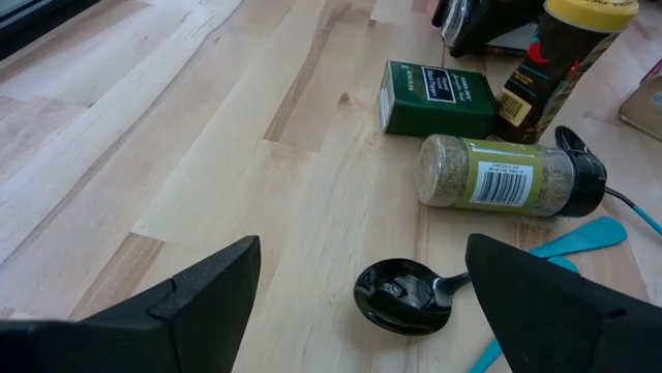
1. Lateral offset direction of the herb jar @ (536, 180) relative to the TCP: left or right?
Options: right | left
right
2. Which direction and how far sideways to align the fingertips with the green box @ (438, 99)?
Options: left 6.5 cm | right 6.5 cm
right 6.5 cm
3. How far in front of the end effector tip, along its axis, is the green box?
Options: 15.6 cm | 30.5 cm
15.6 cm
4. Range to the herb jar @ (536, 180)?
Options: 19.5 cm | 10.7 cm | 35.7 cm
19.5 cm
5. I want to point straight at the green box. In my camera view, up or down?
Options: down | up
up
